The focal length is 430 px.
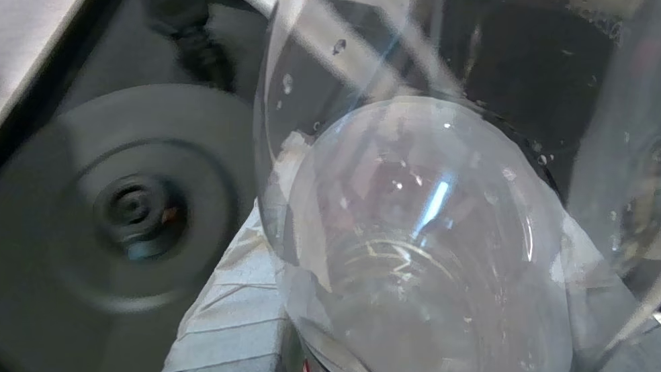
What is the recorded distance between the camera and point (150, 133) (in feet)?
0.704

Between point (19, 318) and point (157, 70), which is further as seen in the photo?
point (157, 70)

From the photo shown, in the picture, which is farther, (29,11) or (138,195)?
(29,11)

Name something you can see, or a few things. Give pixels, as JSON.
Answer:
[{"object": "bottle", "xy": [447, 217]}]

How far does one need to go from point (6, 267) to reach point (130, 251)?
0.050 m

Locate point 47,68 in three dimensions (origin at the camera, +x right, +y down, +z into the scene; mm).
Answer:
(-147, -61, 238)

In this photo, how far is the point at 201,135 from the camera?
0.215 m

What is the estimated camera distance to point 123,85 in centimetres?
24.1

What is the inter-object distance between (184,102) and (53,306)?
107mm

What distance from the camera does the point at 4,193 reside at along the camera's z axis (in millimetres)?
201

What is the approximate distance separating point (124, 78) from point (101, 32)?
0.038 m

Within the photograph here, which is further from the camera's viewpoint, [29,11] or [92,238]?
[29,11]

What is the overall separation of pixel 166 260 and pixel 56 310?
4.5 centimetres

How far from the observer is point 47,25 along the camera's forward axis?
0.267 meters

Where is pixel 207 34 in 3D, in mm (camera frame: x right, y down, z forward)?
(-69, -86, 253)

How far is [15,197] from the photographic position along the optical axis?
200mm

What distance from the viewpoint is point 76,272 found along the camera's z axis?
0.187 metres

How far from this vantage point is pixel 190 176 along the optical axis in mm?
203
